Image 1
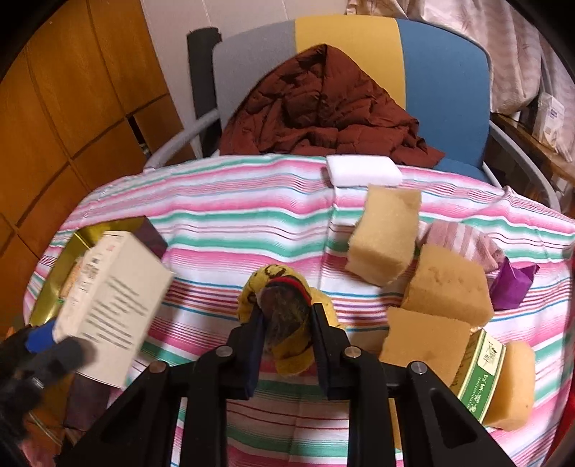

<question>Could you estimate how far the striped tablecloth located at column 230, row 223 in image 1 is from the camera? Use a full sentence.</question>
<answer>The range from the camera to the striped tablecloth located at column 230, row 223 in image 1 is 26.5cm.</answer>
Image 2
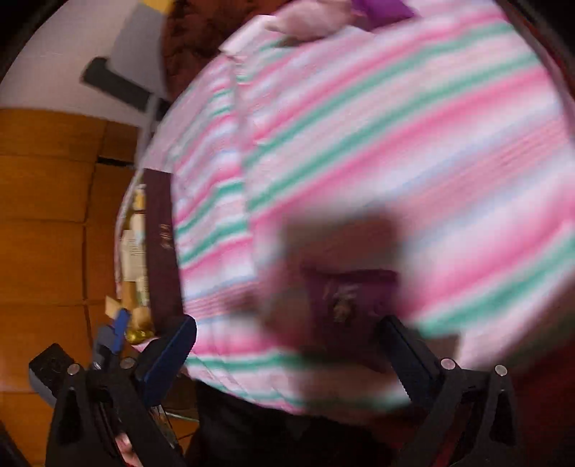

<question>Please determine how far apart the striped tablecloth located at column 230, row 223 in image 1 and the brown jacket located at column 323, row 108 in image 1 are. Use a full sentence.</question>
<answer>The segment joining the striped tablecloth located at column 230, row 223 in image 1 and the brown jacket located at column 323, row 108 in image 1 has a length of 54.3cm.</answer>
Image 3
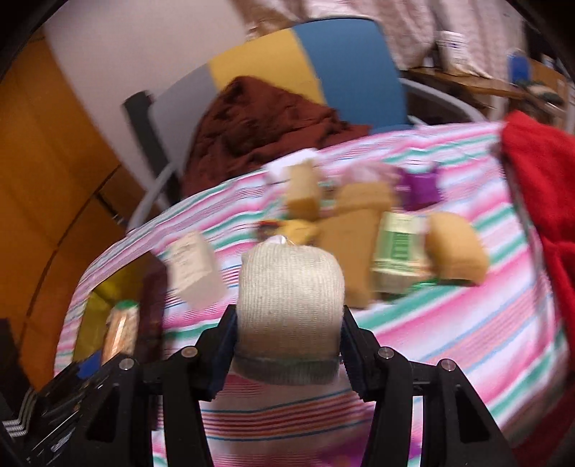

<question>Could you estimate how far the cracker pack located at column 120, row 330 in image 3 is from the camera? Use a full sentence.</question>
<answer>The cracker pack located at column 120, row 330 in image 3 has a depth from the camera of 15.2cm.</answer>
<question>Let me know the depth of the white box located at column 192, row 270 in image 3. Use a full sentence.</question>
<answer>The white box located at column 192, row 270 in image 3 lies at roughly 24.2cm from the camera.</answer>
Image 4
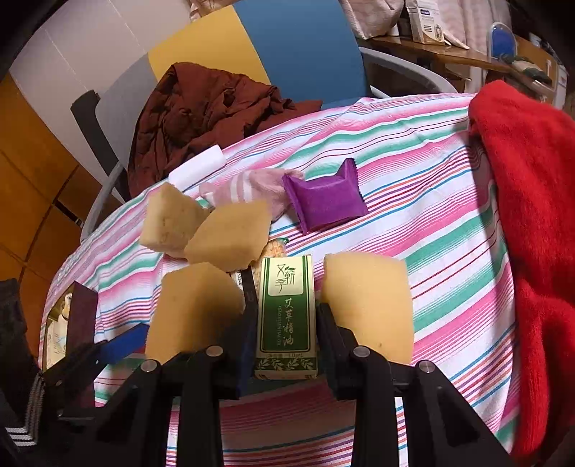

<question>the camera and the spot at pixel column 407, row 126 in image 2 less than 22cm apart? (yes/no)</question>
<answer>yes</answer>
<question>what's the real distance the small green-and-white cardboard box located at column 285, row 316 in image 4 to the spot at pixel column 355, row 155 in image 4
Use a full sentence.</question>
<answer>The small green-and-white cardboard box located at column 285, row 316 in image 4 and the spot at pixel column 355, row 155 in image 4 are 20.8cm apart.</answer>
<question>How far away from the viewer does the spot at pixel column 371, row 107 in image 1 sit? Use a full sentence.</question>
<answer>Relative to the camera, the spot at pixel column 371, row 107 in image 1 sits at a depth of 48.8cm.</answer>
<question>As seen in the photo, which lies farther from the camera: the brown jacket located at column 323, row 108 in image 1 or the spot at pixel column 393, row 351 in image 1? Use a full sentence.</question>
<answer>When the brown jacket located at column 323, row 108 in image 1 and the spot at pixel column 393, row 351 in image 1 are compared by camera distance, the farther is the brown jacket located at column 323, row 108 in image 1.</answer>
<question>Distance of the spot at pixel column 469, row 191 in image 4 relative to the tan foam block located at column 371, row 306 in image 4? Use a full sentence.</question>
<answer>In the real scene, the tan foam block located at column 371, row 306 in image 4 and the spot at pixel column 469, row 191 in image 4 are separated by 17.5cm, point to point.</answer>
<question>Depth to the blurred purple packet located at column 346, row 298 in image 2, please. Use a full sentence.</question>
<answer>The distance between the lens and the blurred purple packet located at column 346, row 298 in image 2 is 13.6cm.</answer>
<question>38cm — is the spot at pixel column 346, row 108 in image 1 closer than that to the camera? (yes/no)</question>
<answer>no</answer>
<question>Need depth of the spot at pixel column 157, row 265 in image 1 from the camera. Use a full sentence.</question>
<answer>Relative to the camera, the spot at pixel column 157, row 265 in image 1 sits at a depth of 14.4cm.</answer>
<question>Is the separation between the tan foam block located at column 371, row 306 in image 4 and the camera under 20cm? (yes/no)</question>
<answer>yes</answer>
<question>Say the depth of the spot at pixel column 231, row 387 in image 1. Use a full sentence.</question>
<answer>The z-distance from the camera to the spot at pixel column 231, row 387 in image 1 is 6.5cm.</answer>
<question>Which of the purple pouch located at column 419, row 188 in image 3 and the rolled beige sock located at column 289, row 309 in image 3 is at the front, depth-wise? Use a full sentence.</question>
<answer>In the depth comparison of the purple pouch located at column 419, row 188 in image 3 and the rolled beige sock located at column 289, row 309 in image 3, the closer one is the rolled beige sock.</answer>
